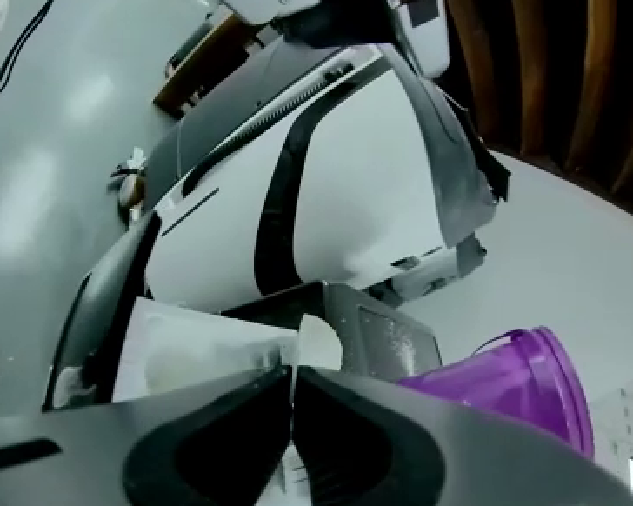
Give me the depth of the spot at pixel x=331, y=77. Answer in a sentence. It's 442 millimetres away.
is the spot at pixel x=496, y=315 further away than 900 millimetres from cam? Yes.
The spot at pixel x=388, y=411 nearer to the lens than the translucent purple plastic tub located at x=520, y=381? Yes.
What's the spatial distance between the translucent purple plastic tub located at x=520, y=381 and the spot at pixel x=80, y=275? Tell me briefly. About 1027 millimetres.
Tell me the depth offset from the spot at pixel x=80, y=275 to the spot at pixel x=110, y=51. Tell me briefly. by 322 millimetres
